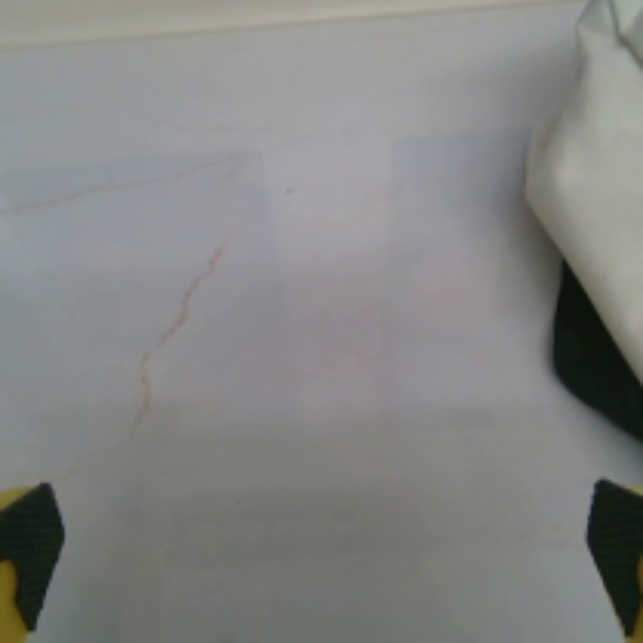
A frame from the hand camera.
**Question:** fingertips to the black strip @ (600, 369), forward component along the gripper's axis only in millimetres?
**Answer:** 89 millimetres.

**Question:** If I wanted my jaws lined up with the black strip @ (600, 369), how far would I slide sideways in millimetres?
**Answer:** Right: 96 millimetres.

